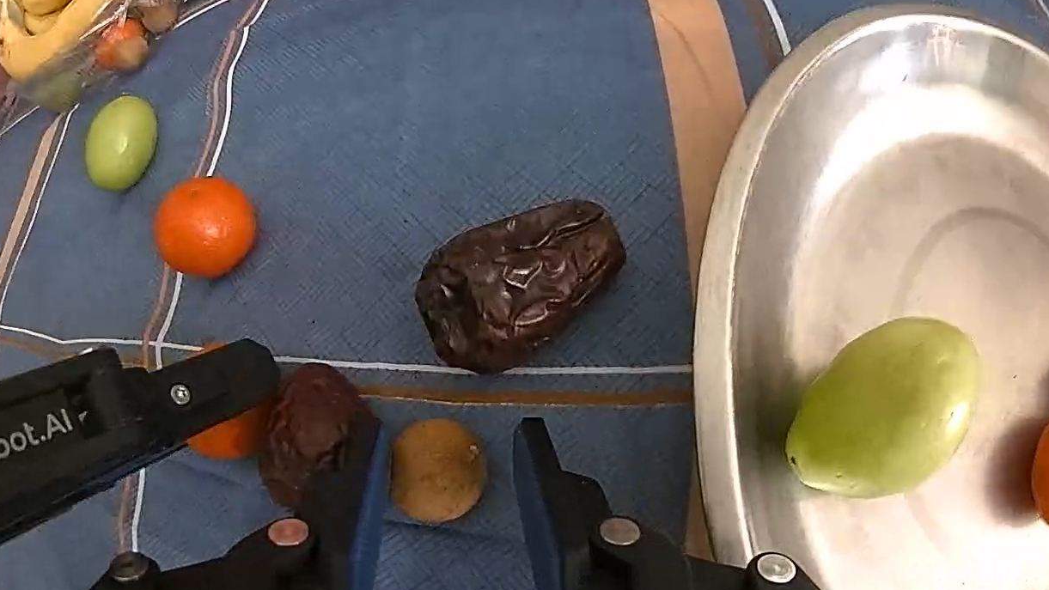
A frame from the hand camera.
- To wedge a folded napkin into the gap between the orange near <207, 222> and the small brown round fruit near <436, 458>, which side of the small brown round fruit near <436, 458> should it go against, from the camera's view: right or left?
- left
- After rotating this photo by 360 degrees, is the orange near <207, 222> to the left or right of the small brown round fruit near <436, 458>?
- left
- Sweeping the wrinkled dried date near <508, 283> away from the green fruit near <121, 140> means moving it which way in the image, right or left?
- right
- Is `depth(the green fruit near <121, 140>) - depth(the wrinkled dried date)` positive or negative?
- positive
- Subtracting the camera distance of the small brown round fruit near <436, 458> from that of the green fruit near <121, 140>, is the result positive or negative?
- positive
- To drag the green fruit near <121, 140> away from the wrinkled dried date, should I pull it rightward in the picture?
- no
